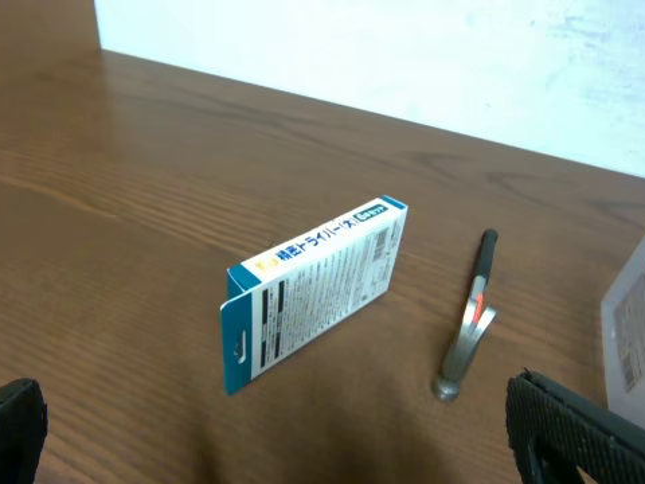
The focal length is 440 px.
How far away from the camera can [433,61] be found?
1.811 feet

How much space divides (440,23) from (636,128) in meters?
0.259

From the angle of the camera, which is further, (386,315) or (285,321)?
(386,315)

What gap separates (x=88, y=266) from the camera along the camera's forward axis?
0.317 meters

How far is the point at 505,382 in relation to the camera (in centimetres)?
29.5

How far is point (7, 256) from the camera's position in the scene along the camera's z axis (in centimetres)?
31.2

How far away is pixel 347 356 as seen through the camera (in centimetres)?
29.1

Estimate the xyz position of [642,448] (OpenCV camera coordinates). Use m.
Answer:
(0.046, 0.030, 0.066)

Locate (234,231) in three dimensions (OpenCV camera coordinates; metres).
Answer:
(-0.077, -0.009, 0.374)

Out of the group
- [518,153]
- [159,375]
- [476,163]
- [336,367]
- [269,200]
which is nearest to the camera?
[159,375]

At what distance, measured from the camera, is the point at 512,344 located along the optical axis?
1.058 ft

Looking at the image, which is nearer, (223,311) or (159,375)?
(223,311)

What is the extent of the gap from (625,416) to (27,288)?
0.392 metres

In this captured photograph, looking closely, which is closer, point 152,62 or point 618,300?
point 618,300

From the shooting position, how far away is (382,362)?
0.293 meters

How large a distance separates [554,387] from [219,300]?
0.256 meters

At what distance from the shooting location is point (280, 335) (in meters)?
0.263

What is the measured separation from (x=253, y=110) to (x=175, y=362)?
0.387 meters

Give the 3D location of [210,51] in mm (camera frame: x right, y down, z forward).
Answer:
(-166, -280, 631)

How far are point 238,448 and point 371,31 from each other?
0.505m

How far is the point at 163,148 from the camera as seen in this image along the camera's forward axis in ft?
1.520

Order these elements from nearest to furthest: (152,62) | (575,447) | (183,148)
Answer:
(575,447)
(183,148)
(152,62)

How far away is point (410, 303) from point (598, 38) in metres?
0.383
